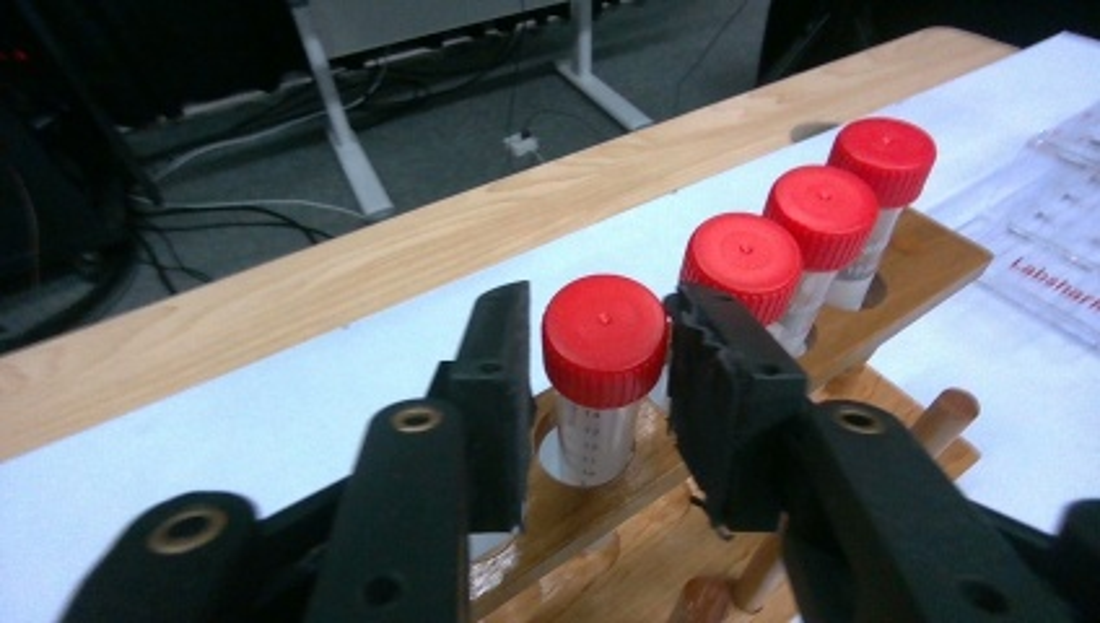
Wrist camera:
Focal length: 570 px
What's the z-distance of the red screw cap at (743, 258) from the camera? No need to be exact. Answer in a sentence.
The red screw cap at (743, 258) is at a depth of 9 centimetres.
